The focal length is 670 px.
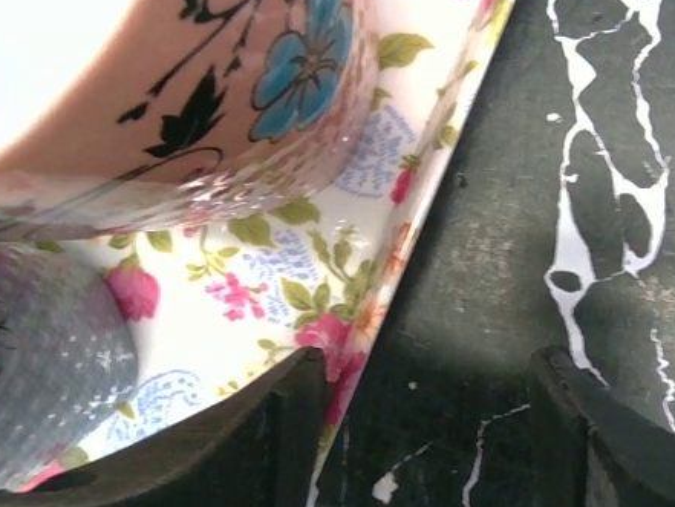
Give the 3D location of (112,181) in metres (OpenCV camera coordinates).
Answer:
(-0.023, -0.007, 0.075)

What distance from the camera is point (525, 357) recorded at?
14.7 centimetres

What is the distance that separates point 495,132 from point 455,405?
6.4 centimetres

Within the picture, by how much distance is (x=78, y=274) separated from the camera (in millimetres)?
168

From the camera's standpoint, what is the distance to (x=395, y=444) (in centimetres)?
15.7

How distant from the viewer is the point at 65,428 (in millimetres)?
149

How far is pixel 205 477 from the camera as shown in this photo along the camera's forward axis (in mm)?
80

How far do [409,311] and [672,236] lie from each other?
6.3 centimetres

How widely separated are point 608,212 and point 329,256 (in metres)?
0.066

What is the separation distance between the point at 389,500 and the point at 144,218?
3.83 inches

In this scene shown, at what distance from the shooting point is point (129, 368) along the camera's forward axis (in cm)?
17.5

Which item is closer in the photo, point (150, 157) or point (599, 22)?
point (150, 157)

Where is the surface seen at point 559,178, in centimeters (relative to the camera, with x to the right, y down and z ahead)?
(5.1, -1.7, 14.6)

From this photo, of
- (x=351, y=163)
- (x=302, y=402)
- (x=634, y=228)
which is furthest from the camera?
(x=351, y=163)

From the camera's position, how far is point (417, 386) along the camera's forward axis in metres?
0.156

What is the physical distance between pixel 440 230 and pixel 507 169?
0.069ft

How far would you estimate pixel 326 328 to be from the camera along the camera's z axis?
0.532 feet

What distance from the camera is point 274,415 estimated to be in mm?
105

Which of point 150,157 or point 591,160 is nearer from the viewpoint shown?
point 150,157

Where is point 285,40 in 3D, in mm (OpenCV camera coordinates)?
(-6, -25, 80)

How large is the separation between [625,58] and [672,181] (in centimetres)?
3.0

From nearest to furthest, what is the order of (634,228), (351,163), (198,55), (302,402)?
(198,55)
(302,402)
(634,228)
(351,163)

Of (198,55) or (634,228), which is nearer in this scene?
(198,55)
